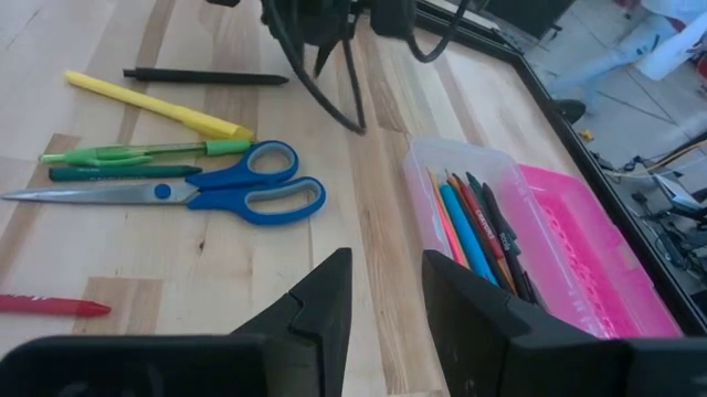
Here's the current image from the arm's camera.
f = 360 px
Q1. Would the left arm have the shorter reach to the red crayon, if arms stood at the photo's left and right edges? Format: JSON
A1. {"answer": "yes"}

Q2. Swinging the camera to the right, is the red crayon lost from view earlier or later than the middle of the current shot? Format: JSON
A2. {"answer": "earlier"}

